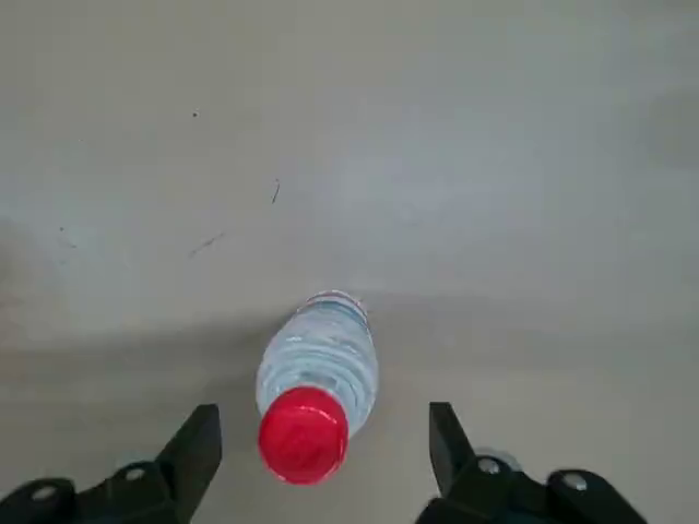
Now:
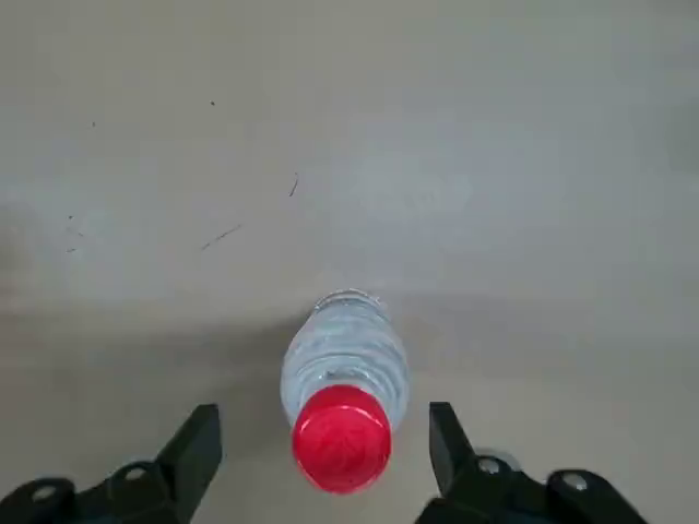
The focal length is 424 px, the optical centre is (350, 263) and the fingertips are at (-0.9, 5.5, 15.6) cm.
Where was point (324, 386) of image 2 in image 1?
[289, 389]
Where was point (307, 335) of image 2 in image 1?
[280, 340]
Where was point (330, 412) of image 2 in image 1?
[291, 413]
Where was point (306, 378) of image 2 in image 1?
[279, 380]
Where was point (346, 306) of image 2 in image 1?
[321, 310]
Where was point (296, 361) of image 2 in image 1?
[269, 364]
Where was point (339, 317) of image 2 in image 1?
[312, 321]
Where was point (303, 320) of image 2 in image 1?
[283, 323]
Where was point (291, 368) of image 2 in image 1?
[264, 371]
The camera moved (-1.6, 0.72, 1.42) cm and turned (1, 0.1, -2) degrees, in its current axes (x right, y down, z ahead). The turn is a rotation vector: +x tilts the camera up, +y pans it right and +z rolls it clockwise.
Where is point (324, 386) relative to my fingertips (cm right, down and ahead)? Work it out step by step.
Same point in image 1: (289, 389)
Lens distortion: small
Corrected for the turn = (289, 389) rotated by (-1, -0.1, 2) degrees = (283, 395)
Parallax in x = 283 - 324 = -41 px
Pixels from centre = 283 - 350 = -67 px
Depth = (focal length * move right - pixels from centre * move ahead) / parallax = (424 * (-1.6) - (-67) * 1.42) / (-41) = (-678.4 - (-95.14)) / (-41) = -583.26 / (-41) = 14.2 cm
Right of the camera = (x - centre x) * depth / focal length = (324 - 350) * 14.2 / 424 = -0.9 cm
Down from the camera = (y - centre y) * depth / focal length = (386 - 263) * 14.2 / 424 = 4.1 cm
From the fingertips = (right, down, depth) - fingertips = (-0.9, 4.1, 14.2) - (-0.9, 5.5, 15.6) = (0.0, -1.4, -1.4) cm
Is that point where the fingertips would close? maybe
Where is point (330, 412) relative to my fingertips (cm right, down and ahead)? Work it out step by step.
Same point in image 1: (291, 413)
Lens distortion: small
Corrected for the turn = (291, 413) rotated by (-1, -0.1, 2) degrees = (285, 419)
Parallax in x = 285 - 330 = -45 px
Pixels from centre = 285 - 350 = -65 px
Depth = (focal length * move right - pixels from centre * move ahead) / parallax = (424 * (-1.6) - (-65) * 1.42) / (-45) = (-678.4 - (-92.3)) / (-45) = -586.1 / (-45) = 13.0 cm
Right of the camera = (x - centre x) * depth / focal length = (330 - 350) * 13.0 / 424 = -0.6 cm
Down from the camera = (y - centre y) * depth / focal length = (412 - 263) * 13.0 / 424 = 4.6 cm
From the fingertips = (right, down, depth) - fingertips = (-0.6, 4.6, 13.0) - (-0.9, 5.5, 15.6) = (0.3, -0.9, -2.6) cm
Is that point where the fingertips would close? maybe
